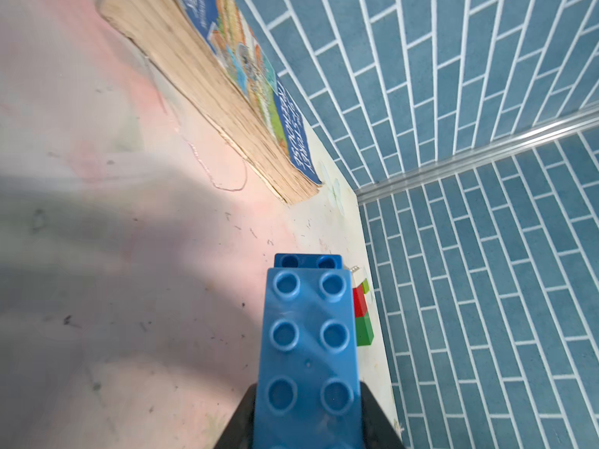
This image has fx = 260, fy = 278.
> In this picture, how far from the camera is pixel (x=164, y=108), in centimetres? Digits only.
17.0
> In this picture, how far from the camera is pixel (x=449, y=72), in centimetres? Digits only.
45.1
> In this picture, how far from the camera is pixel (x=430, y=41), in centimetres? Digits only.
40.0
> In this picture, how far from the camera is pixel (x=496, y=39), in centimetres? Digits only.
40.9
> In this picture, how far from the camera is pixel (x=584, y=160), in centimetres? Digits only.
57.3
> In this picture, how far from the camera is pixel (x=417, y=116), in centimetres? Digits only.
53.5
